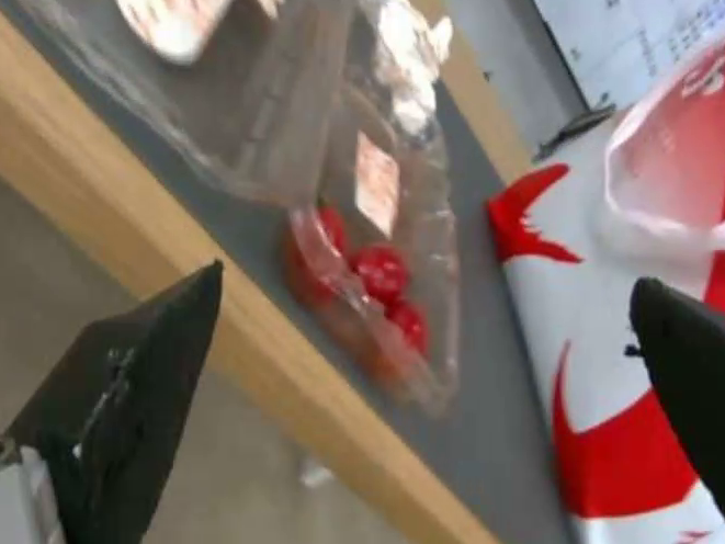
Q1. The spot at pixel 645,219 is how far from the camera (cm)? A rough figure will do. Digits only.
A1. 32

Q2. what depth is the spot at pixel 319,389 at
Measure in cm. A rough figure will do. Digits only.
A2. 22

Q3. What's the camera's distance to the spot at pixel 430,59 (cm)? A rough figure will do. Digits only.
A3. 40

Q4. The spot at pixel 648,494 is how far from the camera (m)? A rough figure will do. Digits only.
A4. 0.33

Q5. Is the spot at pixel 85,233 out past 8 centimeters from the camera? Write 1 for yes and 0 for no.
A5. 1

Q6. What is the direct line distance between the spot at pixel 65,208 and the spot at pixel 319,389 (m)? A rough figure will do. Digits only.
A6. 0.10

